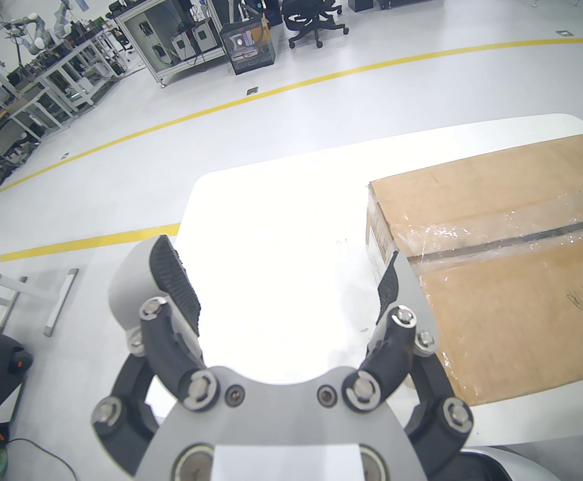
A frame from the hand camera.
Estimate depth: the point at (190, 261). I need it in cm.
Around 50.7 centimetres.

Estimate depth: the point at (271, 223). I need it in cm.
Around 49.6 centimetres.

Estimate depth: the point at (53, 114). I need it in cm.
Around 337.8 centimetres.

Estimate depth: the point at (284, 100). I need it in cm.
Around 188.6 centimetres.

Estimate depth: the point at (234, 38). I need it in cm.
Around 219.4 centimetres.

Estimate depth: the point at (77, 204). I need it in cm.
Around 196.4 centimetres.

